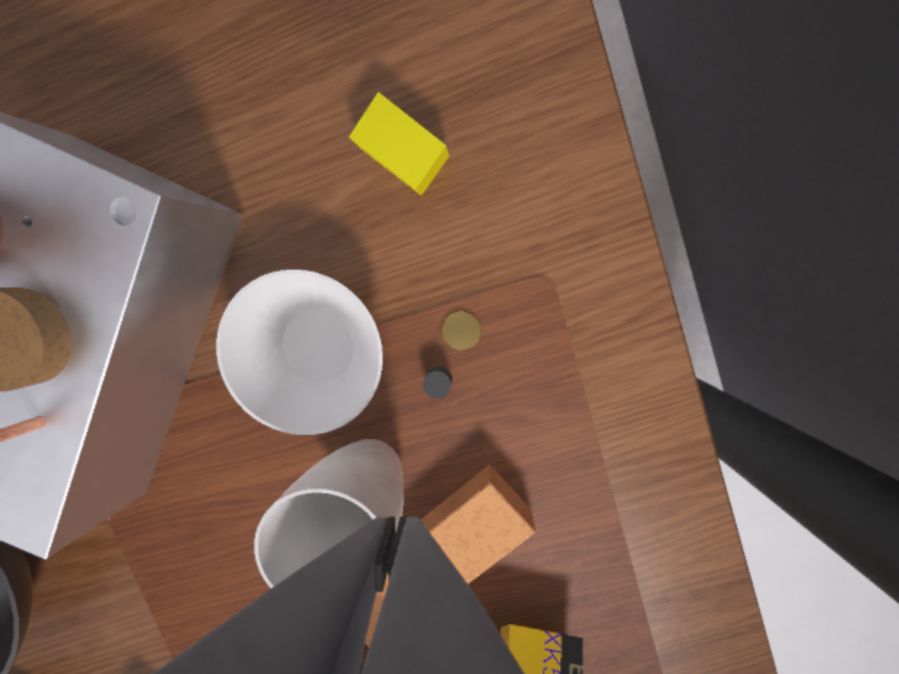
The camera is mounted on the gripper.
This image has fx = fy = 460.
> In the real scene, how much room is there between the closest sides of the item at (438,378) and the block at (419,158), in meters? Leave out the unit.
0.09
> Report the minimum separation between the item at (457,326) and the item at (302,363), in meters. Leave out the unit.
0.04
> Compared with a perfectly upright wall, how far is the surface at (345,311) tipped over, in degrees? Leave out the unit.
40
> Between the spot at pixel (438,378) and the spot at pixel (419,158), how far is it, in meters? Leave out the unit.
0.11
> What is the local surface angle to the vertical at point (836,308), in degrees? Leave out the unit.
0
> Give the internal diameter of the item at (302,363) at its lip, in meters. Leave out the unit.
0.08
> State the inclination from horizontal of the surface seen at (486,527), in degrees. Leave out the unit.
0
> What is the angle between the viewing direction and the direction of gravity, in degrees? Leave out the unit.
9
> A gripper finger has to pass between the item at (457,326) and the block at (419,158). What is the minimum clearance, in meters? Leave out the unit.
0.07
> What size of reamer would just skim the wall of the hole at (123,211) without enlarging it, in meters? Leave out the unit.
0.01
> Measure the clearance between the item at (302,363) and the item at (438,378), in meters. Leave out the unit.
0.03
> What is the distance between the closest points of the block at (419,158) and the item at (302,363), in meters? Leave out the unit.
0.06
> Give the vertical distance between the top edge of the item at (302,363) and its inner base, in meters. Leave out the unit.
0.03
